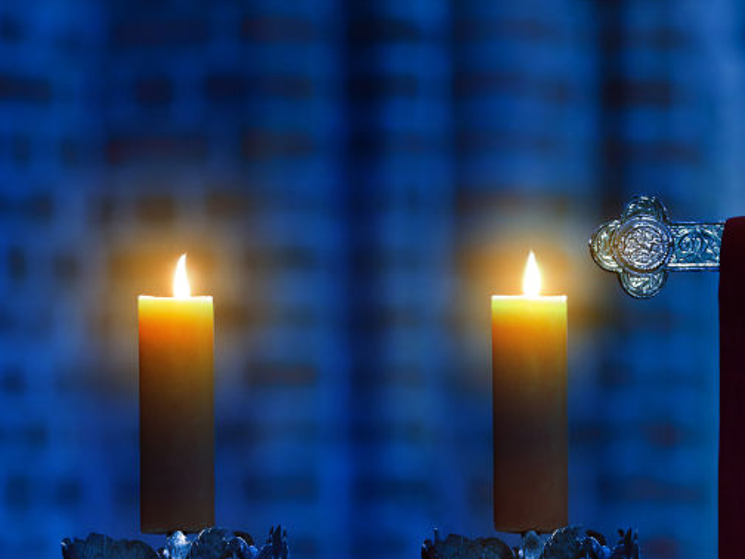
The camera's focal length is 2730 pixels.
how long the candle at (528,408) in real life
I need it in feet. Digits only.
0.6
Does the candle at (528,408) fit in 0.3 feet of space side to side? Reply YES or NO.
YES
